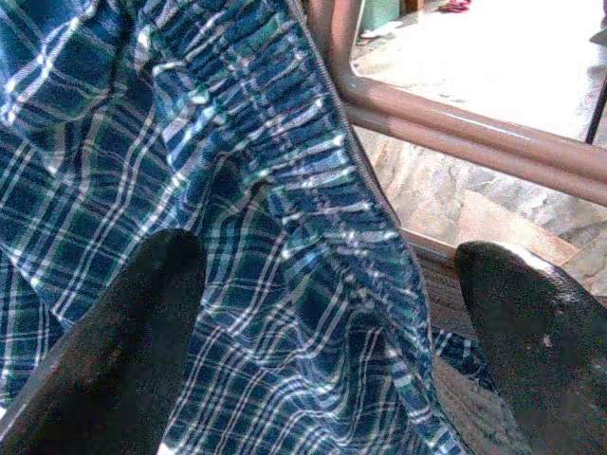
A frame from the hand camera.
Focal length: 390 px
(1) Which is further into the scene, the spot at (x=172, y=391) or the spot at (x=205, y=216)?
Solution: The spot at (x=205, y=216) is deeper.
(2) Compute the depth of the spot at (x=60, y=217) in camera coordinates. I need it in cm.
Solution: It's about 12.1 centimetres away.
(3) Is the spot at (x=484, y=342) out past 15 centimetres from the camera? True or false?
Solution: False
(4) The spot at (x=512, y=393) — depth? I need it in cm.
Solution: Somewhere near 7.5 centimetres.
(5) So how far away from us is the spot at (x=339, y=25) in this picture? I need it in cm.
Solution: That's 8.9 centimetres.
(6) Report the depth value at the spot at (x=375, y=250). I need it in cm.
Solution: Maybe 9.9 centimetres.
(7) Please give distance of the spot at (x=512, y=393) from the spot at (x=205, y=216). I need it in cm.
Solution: About 8.8 centimetres apart.
